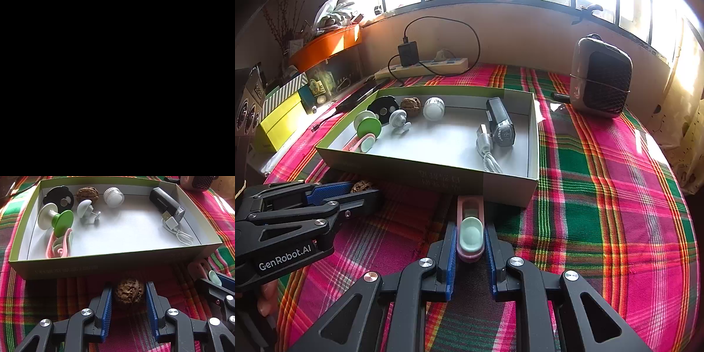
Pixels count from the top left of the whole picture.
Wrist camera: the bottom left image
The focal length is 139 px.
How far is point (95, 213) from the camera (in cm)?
17.8
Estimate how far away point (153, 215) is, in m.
0.210
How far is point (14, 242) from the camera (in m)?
0.094
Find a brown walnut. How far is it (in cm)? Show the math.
Position in the image: (129, 292)
Opposite edges: (114, 292), (144, 290)
Apparent span = sqrt((144 - 114)**2 + (292 - 290)**2) = 30 px
Actual span ~ 2.4 cm
Distance from the camera = focal length * actual span / apparent span = 139 * 2.4 / 30 = 11.1 cm
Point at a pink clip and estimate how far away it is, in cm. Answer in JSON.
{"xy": [59, 245], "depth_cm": 12.8}
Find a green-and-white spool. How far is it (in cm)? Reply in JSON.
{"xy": [56, 217], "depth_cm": 13.4}
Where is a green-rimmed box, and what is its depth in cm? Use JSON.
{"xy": [106, 265], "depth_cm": 12.2}
